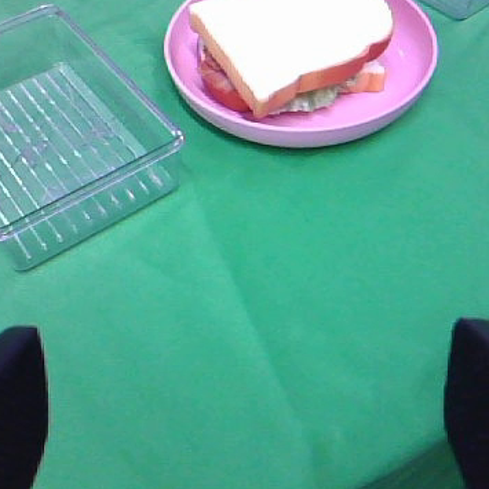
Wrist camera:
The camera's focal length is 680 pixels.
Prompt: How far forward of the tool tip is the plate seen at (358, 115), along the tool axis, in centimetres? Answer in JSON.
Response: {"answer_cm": 39.1}

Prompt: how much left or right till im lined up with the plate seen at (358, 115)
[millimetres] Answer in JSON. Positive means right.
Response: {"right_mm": 91}

